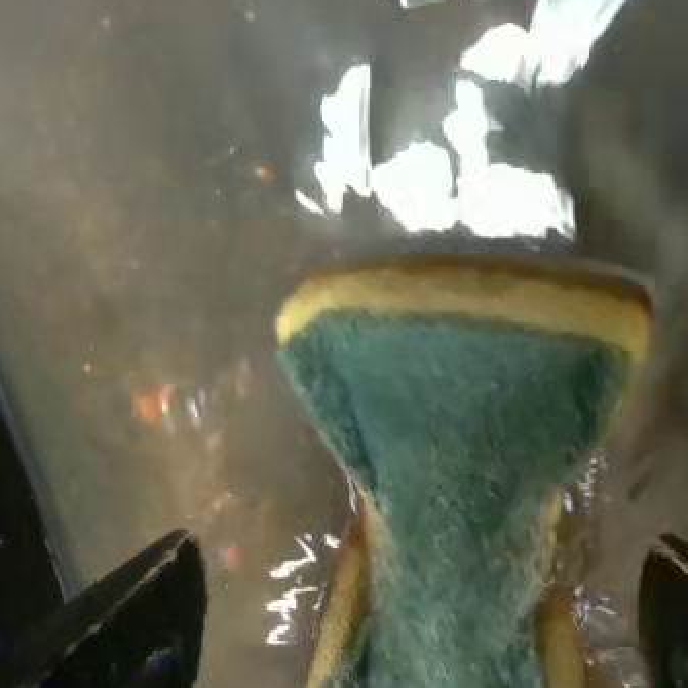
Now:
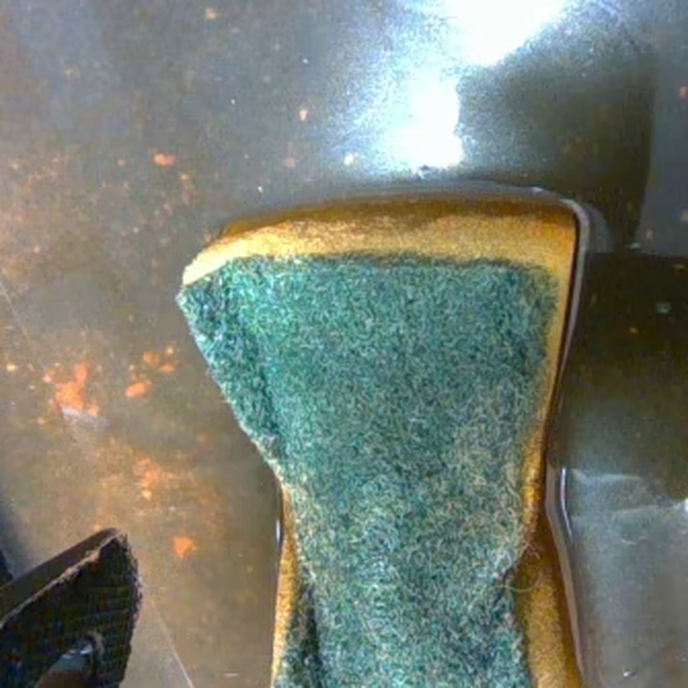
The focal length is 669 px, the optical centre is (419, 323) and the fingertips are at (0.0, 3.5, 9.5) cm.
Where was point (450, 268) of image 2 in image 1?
[541, 339]
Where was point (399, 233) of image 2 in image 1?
[487, 295]
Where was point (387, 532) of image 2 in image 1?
[451, 582]
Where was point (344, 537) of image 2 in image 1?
[409, 577]
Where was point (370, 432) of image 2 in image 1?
[448, 485]
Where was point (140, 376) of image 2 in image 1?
[212, 397]
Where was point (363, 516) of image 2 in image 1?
[431, 563]
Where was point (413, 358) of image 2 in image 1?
[498, 420]
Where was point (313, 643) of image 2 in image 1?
[363, 668]
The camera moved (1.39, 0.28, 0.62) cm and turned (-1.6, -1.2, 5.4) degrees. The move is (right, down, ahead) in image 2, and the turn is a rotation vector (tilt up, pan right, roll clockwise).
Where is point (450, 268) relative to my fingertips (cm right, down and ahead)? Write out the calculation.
Match in image 1: (541, 339)
Lens distortion: small
Corrected for the turn = (541, 339) rotated by (1.6, 1.2, -5.4) degrees = (556, 308)
Parallax in x = 556 - 450 = 106 px
Pixels from centre = 556 - 419 = 137 px
Depth = (focal length * move right - pixels from centre * move ahead) / parallax = (669 * 1.39 - 137 * 0.62) / 106 = (929.91 - 84.94) / 106 = 844.97 / 106 = 8.0 cm
Right of the camera = (x - centre x) * depth / focal length = (450 - 419) * 8.0 / 669 = 0.4 cm
Down from the camera = (y - centre y) * depth / focal length = (268 - 323) * 8.0 / 669 = -0.7 cm
From the fingertips = (right, down, depth) - fingertips = (0.4, -0.7, 8.0) - (0.0, 3.5, 9.5) = (0.4, -4.2, -1.5) cm
Would the fingertips close on that exact spot? no
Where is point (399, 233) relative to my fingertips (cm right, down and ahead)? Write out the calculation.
Match in image 1: (487, 295)
Lens distortion: small
Corrected for the turn = (487, 295) rotated by (1.6, 1.2, -5.4) degrees = (497, 269)
Parallax in x = 497 - 399 = 98 px
Pixels from centre = 497 - 419 = 78 px
Depth = (focal length * move right - pixels from centre * move ahead) / parallax = (669 * 1.39 - 78 * 0.62) / 98 = (929.91 - 48.36) / 98 = 881.55 / 98 = 9.0 cm
Right of the camera = (x - centre x) * depth / focal length = (399 - 419) * 9.0 / 669 = -0.3 cm
Down from the camera = (y - centre y) * depth / focal length = (233 - 323) * 9.0 / 669 = -1.2 cm
From the fingertips = (right, down, depth) - fingertips = (-0.3, -1.2, 9.0) - (0.0, 3.5, 9.5) = (-0.3, -4.7, -0.5) cm
Would the fingertips close on that exact spot? no
